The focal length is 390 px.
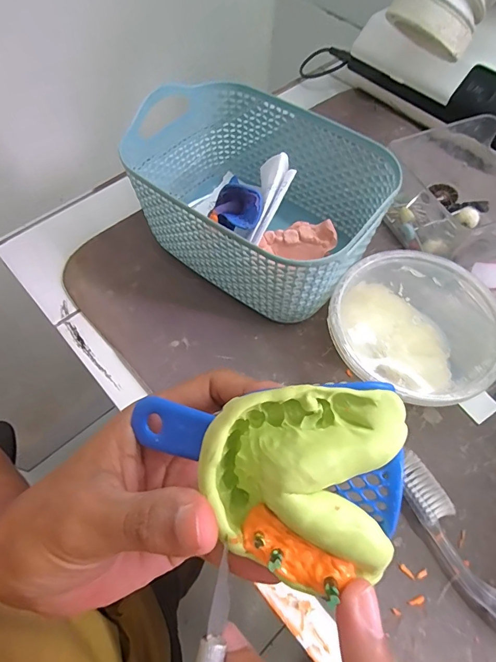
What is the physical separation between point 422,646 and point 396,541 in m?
0.046

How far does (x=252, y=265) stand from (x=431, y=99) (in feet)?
0.891

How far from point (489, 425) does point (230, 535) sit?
7.92 inches

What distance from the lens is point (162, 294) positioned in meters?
0.297

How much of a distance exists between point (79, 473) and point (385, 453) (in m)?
0.119

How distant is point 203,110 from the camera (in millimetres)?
294

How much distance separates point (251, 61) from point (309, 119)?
46.7 cm

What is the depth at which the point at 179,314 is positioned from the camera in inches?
11.31

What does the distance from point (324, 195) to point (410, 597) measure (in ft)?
0.870

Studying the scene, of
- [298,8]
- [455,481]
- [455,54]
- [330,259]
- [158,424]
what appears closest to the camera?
[158,424]

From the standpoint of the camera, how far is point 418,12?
0.846ft

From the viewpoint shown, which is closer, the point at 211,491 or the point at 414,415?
the point at 211,491

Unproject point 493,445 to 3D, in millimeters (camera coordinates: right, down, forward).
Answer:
(152, 71, 241)

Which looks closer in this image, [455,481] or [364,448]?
[364,448]

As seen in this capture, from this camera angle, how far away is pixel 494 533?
0.716 feet

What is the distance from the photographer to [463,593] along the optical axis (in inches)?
8.04

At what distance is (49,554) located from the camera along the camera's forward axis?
0.139m

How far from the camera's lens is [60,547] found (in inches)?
5.41

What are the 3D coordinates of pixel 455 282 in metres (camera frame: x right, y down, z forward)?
(0.134, -0.032, 0.252)

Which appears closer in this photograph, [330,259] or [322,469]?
[322,469]

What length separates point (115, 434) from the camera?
6.62 inches

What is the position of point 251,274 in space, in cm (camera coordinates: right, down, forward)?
(0.2, -3.4, 23.7)

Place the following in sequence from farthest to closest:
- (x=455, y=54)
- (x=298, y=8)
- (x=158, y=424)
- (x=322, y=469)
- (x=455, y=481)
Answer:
(x=298, y=8) > (x=455, y=54) > (x=455, y=481) > (x=158, y=424) > (x=322, y=469)
